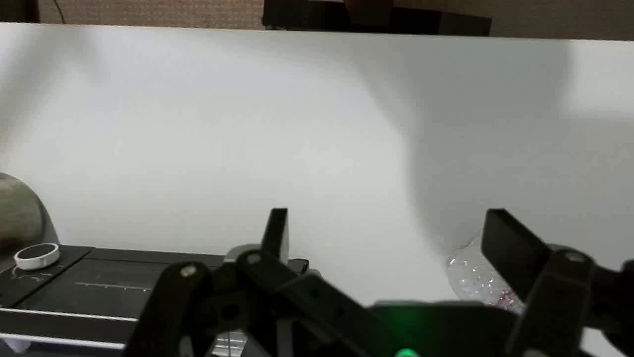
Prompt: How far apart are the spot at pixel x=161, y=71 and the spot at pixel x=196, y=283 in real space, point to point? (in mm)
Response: roughly 390 mm

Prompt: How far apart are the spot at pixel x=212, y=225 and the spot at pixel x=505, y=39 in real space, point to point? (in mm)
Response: roughly 395 mm

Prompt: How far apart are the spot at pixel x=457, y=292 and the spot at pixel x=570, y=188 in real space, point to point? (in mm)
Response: roughly 171 mm

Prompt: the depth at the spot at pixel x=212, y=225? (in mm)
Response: roughly 463 mm

